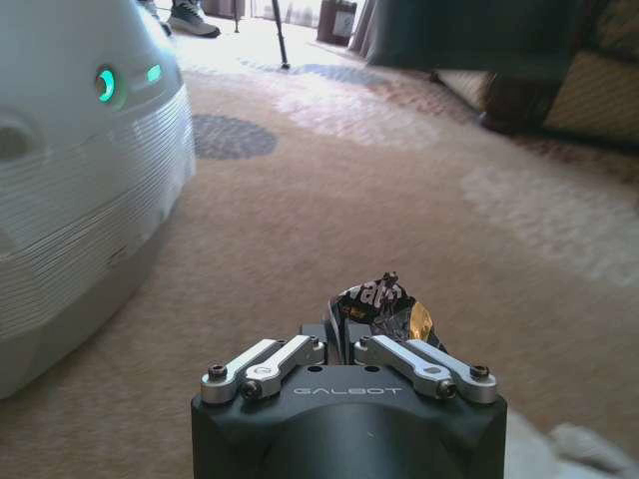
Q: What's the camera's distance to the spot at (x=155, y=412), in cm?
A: about 33.3 centimetres
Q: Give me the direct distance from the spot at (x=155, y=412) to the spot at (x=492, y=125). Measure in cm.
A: about 137.5 centimetres
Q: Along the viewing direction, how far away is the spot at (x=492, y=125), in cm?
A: about 134.2 centimetres
